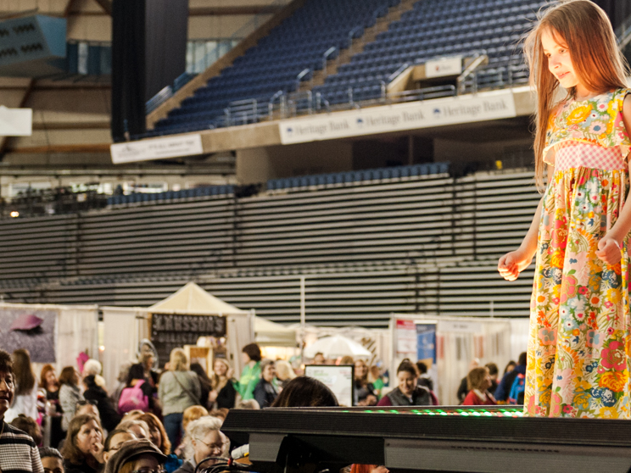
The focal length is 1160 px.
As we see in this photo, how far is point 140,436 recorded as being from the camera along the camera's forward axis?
506cm

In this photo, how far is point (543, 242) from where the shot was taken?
294 centimetres

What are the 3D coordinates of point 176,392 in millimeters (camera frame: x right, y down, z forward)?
(-1161, 1306, 9663)

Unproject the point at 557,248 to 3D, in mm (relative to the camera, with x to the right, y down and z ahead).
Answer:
(580, 30, 2874)

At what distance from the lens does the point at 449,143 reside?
2472cm

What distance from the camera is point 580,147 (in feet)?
9.52

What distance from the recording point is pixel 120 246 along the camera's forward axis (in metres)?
25.9

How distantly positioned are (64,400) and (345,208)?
14950mm

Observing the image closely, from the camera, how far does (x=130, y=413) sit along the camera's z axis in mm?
5925

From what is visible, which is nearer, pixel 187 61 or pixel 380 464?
pixel 380 464

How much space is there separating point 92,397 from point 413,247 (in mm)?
14015

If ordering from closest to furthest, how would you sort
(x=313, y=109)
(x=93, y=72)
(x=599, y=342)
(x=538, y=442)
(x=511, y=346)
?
(x=538, y=442), (x=599, y=342), (x=511, y=346), (x=313, y=109), (x=93, y=72)

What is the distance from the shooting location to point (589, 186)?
9.41 feet

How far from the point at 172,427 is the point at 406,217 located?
13.3 meters

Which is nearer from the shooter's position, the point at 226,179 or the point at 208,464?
the point at 208,464

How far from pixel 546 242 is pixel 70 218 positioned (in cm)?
2487

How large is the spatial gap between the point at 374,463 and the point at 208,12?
27839mm

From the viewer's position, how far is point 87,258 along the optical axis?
26.5 metres

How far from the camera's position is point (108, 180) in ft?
103

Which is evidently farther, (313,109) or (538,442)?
(313,109)

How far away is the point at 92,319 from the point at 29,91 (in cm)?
1831

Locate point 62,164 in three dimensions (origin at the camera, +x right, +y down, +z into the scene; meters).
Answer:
(-6.95, -1.98, 31.42)

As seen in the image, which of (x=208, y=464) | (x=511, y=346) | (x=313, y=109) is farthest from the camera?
(x=313, y=109)
